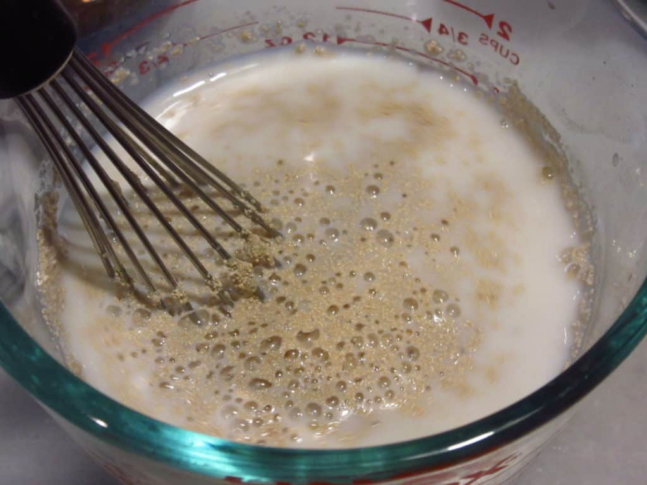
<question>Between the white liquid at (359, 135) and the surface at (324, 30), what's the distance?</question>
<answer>0.031 metres.</answer>
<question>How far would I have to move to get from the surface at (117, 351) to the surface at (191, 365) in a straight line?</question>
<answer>0.014 metres.</answer>
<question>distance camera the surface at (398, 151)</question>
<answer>0.224 metres.</answer>
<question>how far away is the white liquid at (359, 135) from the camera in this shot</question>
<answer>0.228 metres.</answer>
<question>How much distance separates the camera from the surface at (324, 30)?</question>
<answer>0.245 metres.</answer>
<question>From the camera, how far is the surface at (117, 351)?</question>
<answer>0.200 metres.</answer>
